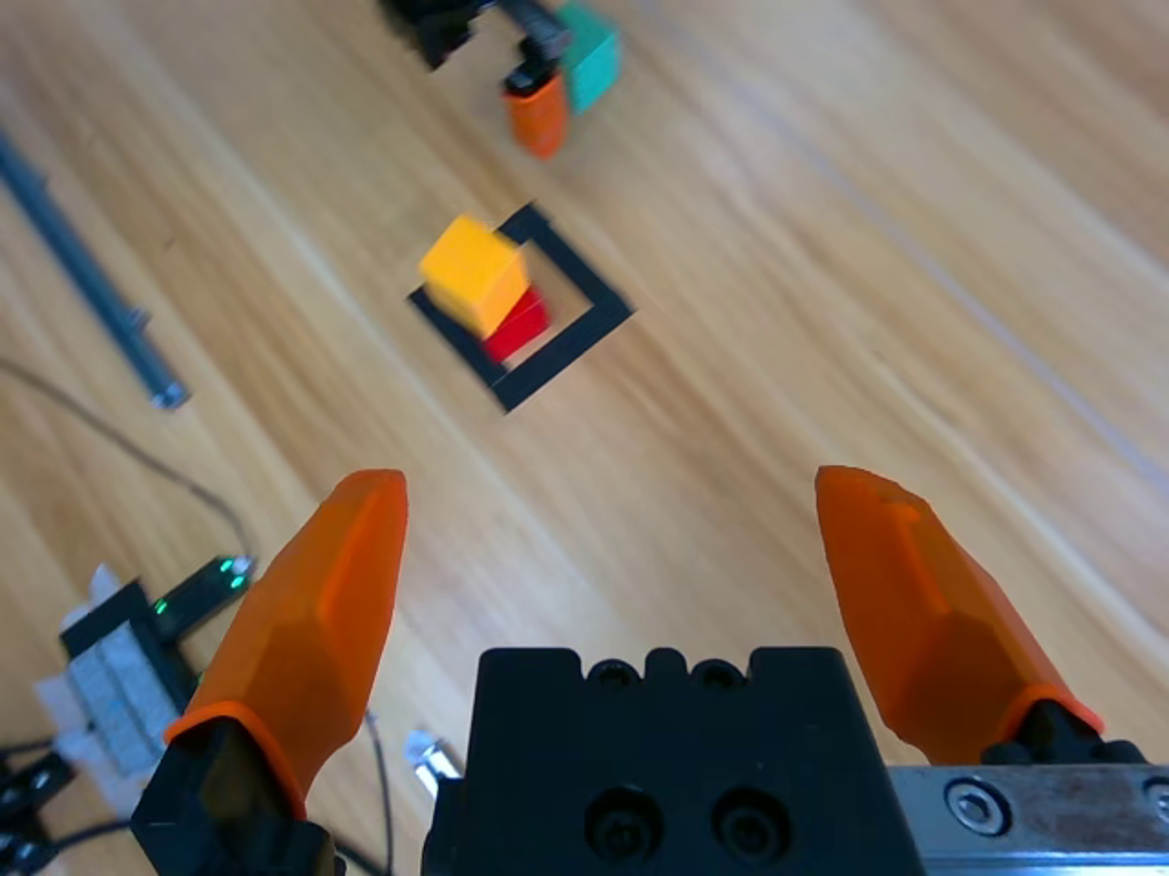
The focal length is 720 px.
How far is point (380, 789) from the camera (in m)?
0.387
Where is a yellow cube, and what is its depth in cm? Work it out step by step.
Position in the image: (472, 272)
Opposite edges: (437, 245), (514, 305)
Span in pixels = √((514 − 437)² + (305 − 245)²) = 98 px
Actual span ≈ 5.2 cm
Depth = focal length × actual span / span in pixels = 720 × 5.2 / 98 = 38.2 cm
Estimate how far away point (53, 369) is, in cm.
45.2
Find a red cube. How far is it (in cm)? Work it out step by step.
Position in the image: (521, 327)
Opposite edges: (490, 355), (543, 302)
Span in pixels = √((543 − 490)² + (355 − 302)²) = 75 px
Actual span ≈ 4.5 cm
Depth = focal length × actual span / span in pixels = 720 × 4.5 / 75 = 43.2 cm
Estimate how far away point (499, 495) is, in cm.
42.0
